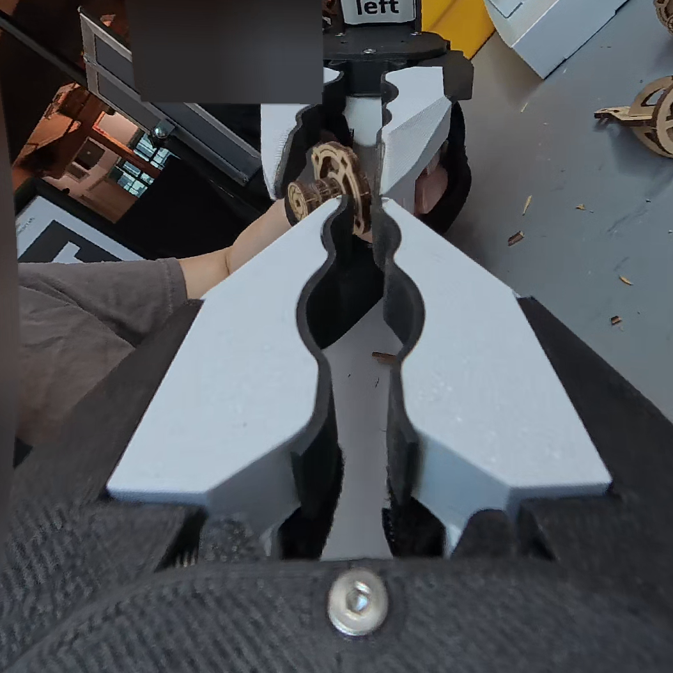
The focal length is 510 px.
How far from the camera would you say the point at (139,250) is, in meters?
0.886 m.

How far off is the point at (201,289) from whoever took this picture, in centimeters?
49.3 cm.

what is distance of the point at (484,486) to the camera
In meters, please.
0.069 m.

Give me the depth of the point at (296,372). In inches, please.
3.3 in.

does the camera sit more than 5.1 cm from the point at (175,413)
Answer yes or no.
Yes.

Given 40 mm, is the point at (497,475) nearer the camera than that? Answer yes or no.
No.

